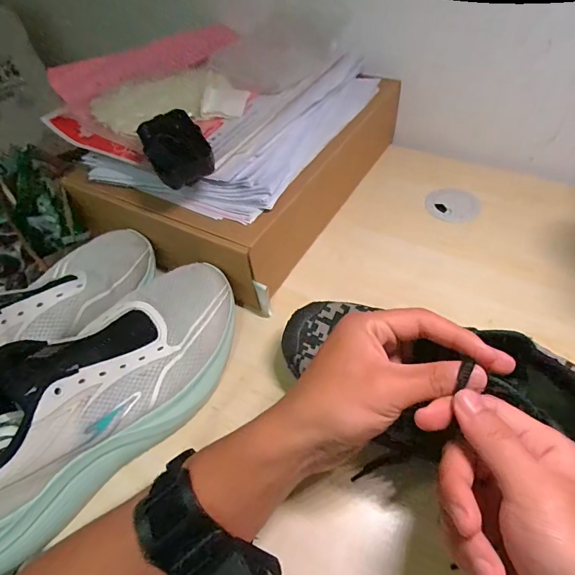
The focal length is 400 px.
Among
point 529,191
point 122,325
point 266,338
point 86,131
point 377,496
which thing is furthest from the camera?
point 529,191

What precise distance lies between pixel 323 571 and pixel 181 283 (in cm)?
24.3

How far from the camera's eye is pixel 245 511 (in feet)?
0.73

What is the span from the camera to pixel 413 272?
1.388ft

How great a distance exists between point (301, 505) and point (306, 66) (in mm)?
468

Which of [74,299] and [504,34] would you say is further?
[504,34]

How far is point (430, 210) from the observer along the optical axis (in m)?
0.48

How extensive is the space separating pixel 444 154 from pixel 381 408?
473mm

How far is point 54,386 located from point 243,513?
0.15m

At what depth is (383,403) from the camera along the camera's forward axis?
0.718ft

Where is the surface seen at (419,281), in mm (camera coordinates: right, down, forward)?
(138, -7, 418)

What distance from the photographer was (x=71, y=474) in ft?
0.91

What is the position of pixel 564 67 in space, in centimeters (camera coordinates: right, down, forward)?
(30.3, -24.1, 43.5)

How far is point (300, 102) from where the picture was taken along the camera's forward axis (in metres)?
0.45

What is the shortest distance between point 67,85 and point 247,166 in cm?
24.0

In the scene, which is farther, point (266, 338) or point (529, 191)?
point (529, 191)

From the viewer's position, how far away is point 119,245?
400 mm

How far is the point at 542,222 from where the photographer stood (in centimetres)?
46.4

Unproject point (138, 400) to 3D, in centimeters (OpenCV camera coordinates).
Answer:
(-11.3, 8.6, 30.3)

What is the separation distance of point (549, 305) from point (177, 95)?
452 millimetres

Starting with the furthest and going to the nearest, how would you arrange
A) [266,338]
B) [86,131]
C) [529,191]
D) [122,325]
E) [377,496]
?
1. [529,191]
2. [86,131]
3. [266,338]
4. [122,325]
5. [377,496]

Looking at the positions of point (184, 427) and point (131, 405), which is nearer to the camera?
point (131, 405)

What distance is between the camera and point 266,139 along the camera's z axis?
412 millimetres
